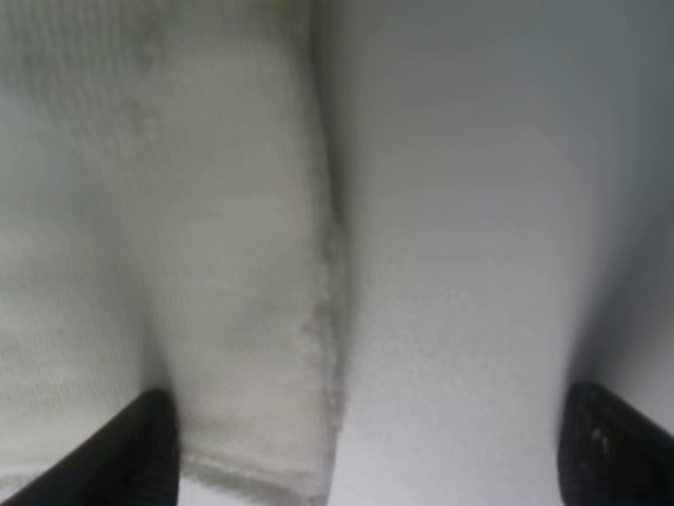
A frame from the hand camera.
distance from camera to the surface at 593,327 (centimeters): 11.5
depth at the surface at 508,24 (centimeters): 9.9
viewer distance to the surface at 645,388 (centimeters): 11.8
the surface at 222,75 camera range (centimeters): 10.3
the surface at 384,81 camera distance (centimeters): 10.4
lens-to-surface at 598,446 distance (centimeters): 10.0
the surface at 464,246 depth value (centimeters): 11.2
